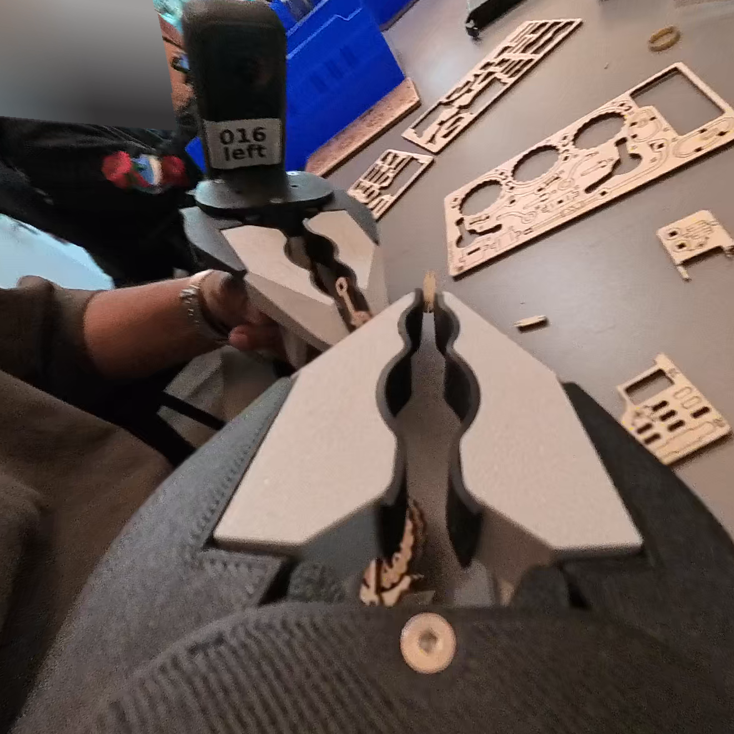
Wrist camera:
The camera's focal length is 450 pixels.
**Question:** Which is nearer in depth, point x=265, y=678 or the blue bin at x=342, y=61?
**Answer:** Point x=265, y=678.

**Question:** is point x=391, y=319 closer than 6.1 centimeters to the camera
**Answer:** No.

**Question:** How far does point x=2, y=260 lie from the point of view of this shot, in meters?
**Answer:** 4.019 meters.

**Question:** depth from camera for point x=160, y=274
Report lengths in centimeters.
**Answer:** 125.6 centimeters.

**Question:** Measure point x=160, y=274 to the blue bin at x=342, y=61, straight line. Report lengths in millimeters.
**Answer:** 915 millimeters.

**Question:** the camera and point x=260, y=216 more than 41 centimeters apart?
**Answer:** No.

